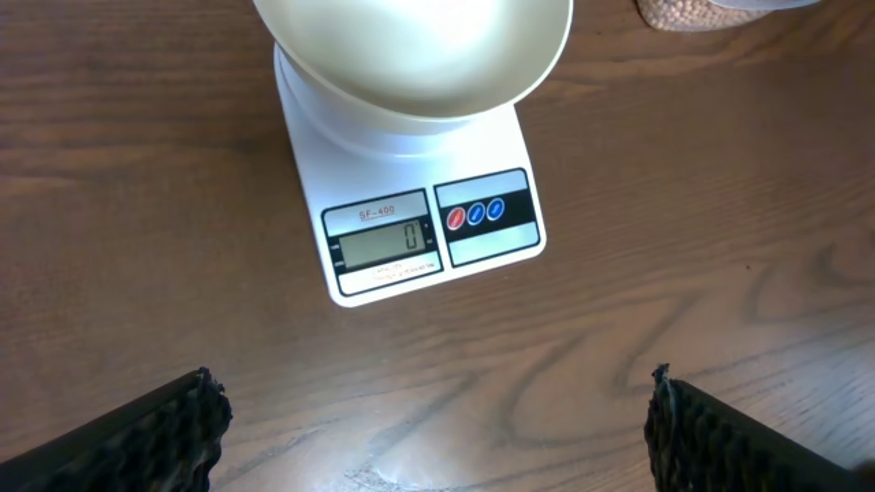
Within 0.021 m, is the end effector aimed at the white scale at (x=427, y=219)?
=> nope
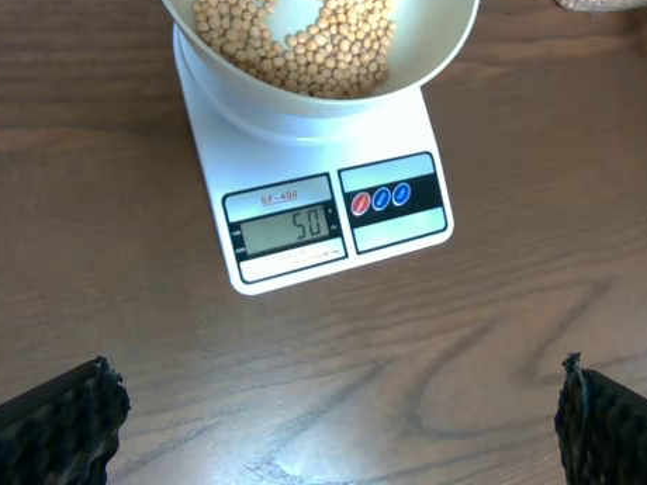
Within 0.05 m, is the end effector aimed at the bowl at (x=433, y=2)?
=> nope
